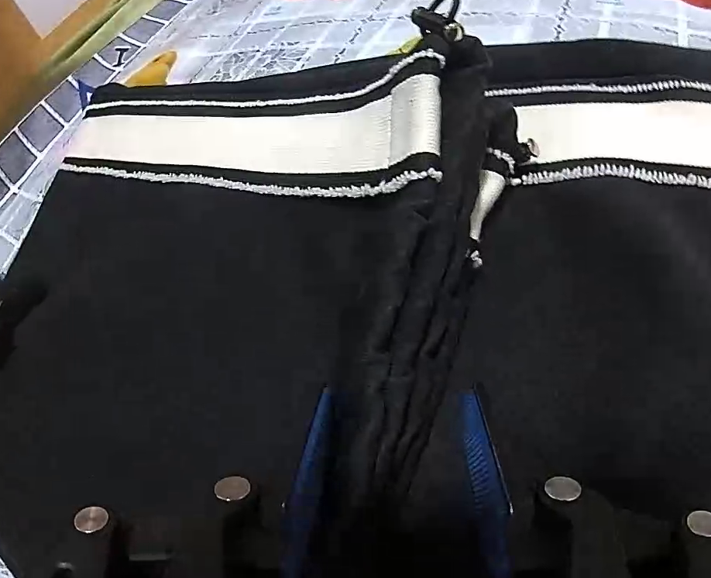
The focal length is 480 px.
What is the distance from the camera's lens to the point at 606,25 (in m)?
0.196

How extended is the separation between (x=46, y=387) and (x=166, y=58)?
0.963ft

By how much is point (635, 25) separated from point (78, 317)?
1.018 ft

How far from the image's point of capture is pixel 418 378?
122 mm

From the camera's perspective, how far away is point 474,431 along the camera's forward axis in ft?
0.339

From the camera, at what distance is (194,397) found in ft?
0.492

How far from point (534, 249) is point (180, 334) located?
12.4 centimetres

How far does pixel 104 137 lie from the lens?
0.248m

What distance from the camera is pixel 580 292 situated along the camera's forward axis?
122mm

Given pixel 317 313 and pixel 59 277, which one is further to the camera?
pixel 59 277

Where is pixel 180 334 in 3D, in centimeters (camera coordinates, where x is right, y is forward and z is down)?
(-6.3, 16.4, 1.6)

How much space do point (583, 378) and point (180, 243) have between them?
0.158 meters

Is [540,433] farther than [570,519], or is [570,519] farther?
[540,433]

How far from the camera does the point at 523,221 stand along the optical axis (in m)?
0.142

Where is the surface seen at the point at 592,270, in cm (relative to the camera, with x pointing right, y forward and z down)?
(6.7, 12.4, -0.5)

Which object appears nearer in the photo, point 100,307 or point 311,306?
point 311,306

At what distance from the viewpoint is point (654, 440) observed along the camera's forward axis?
0.094 metres

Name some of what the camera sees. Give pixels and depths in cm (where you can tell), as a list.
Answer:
- wooden rail (28, 6)
- cream waistband (276, 142): 19.2 cm
- small metal clasp (442, 10)
